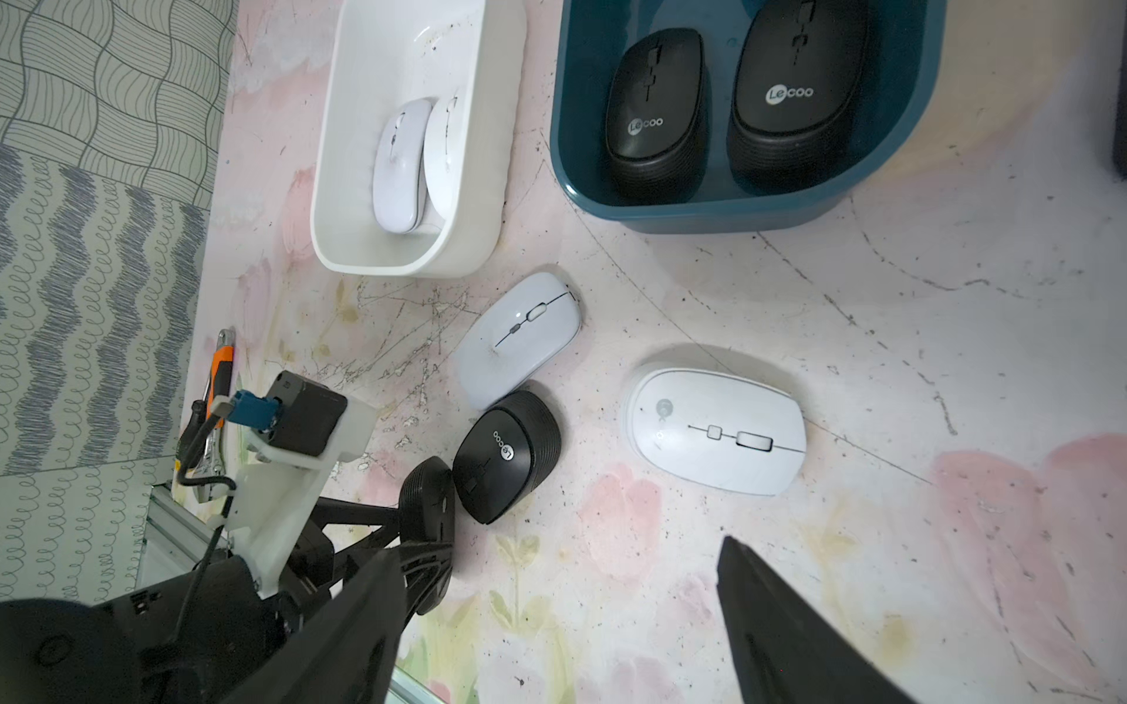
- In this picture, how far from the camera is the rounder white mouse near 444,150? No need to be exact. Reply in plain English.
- 30cm.
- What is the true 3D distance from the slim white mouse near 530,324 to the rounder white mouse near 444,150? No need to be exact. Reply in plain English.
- 15cm or so.
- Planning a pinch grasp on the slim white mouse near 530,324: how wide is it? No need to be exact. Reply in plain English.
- Somewhere near 6cm.
